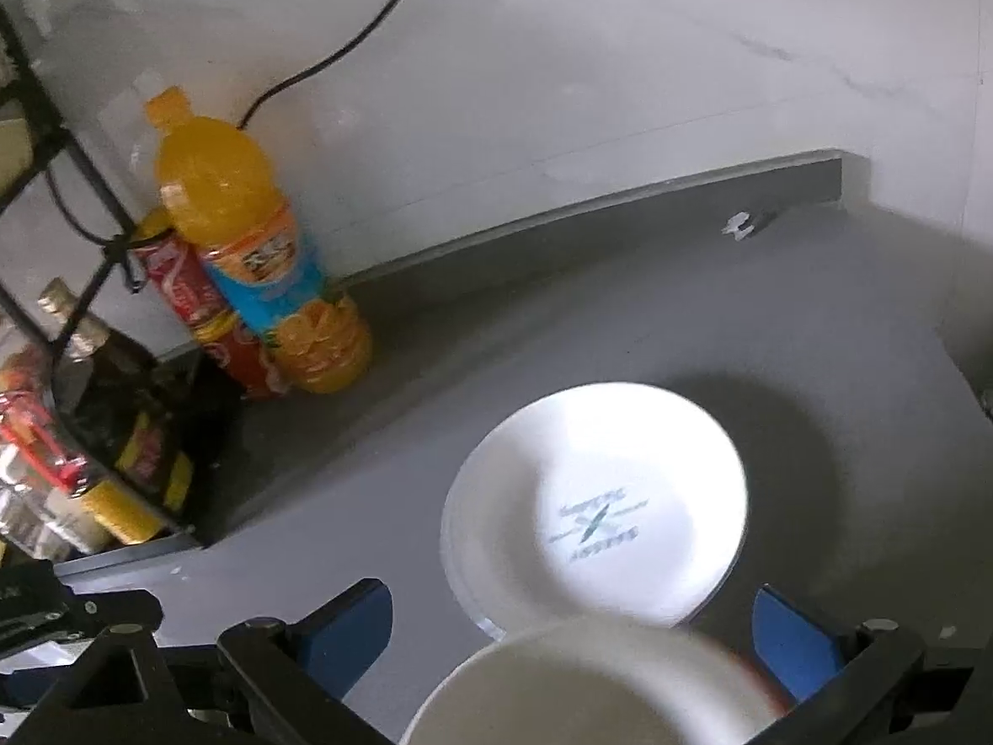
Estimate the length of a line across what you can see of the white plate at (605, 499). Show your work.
True size ≈ 17.9 cm
Edges: (441, 519), (746, 496)
Apparent size = √((746 - 441)² + (519 - 496)²) = 306 px
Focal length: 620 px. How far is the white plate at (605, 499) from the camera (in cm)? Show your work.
Distance from the camera = focal length · true size / apparent size = 620 · 17.9 / 306 = 36.3 cm
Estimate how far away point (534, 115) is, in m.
0.43
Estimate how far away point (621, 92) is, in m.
0.42
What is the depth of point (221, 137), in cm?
34.0
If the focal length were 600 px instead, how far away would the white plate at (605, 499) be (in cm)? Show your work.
Distance from the camera = focal length · true size / apparent size = 600 · 17.9 / 306 = 35.1 cm
